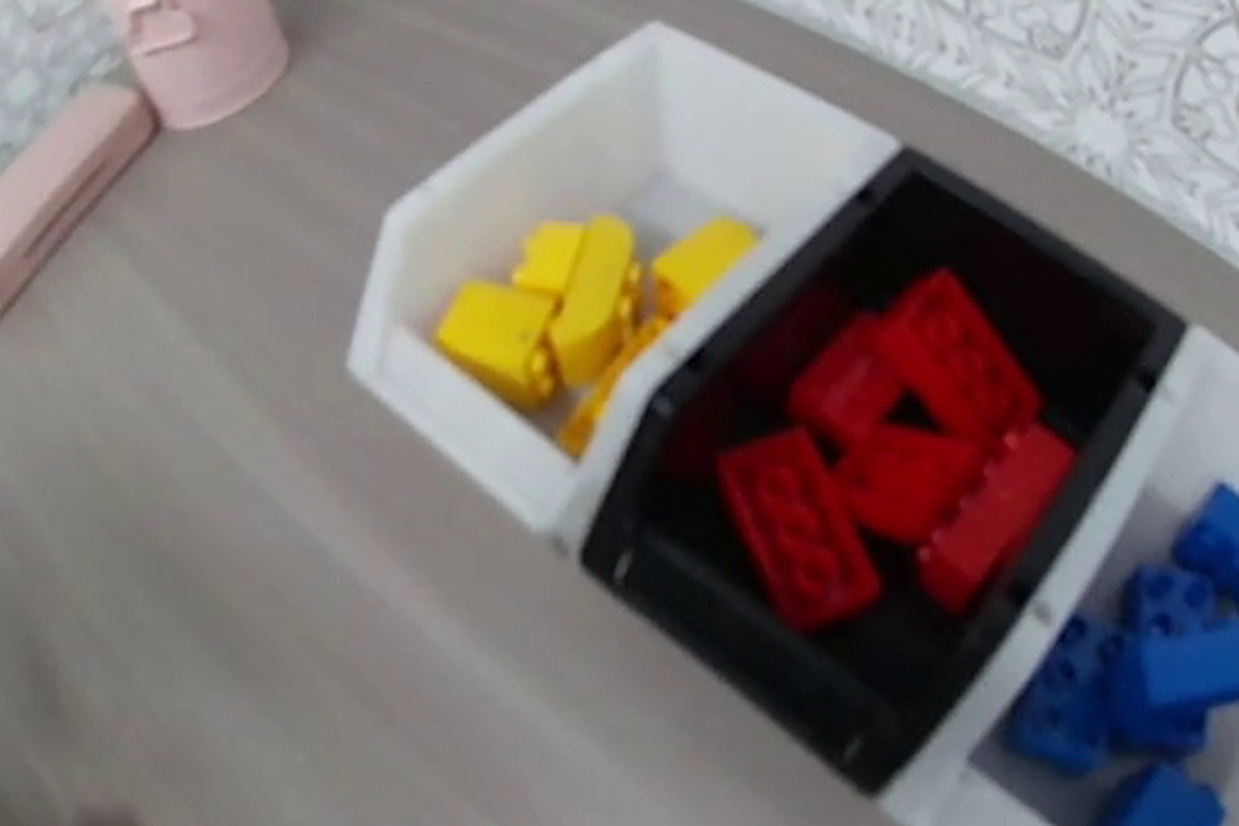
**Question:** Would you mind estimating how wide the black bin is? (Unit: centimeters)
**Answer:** 11.8 cm

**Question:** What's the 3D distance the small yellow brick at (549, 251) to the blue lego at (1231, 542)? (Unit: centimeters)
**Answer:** 27.8 cm

